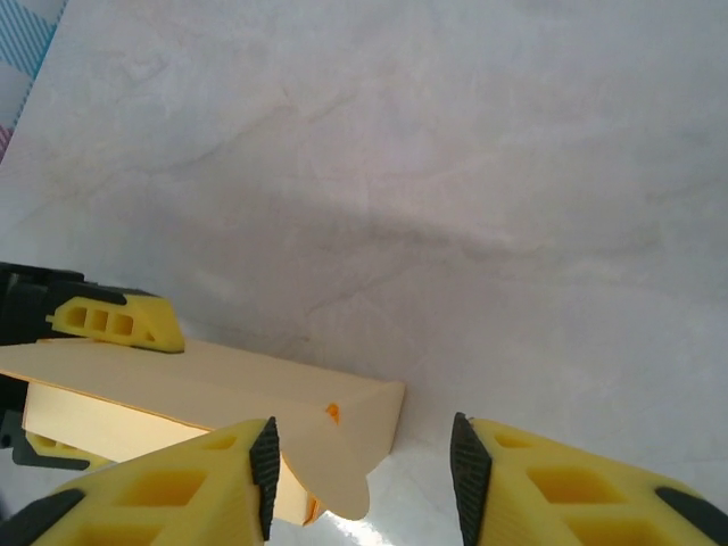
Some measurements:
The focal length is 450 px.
I'm trying to tell which is farther from the camera, pixel [100, 336] or pixel [422, 82]. Tell me briefly.
Answer: Probably pixel [422, 82].
How far is pixel [679, 239] from me, looking through this camera (metres)? Tell me briefly.
Answer: The depth is 0.201 meters.
I'd like to know which is nearer the camera: pixel [339, 185] or pixel [416, 312]. Tell me briefly.
Answer: The closer one is pixel [416, 312].
is the camera less than 0.7 meters away from pixel [361, 321]
Answer: Yep.
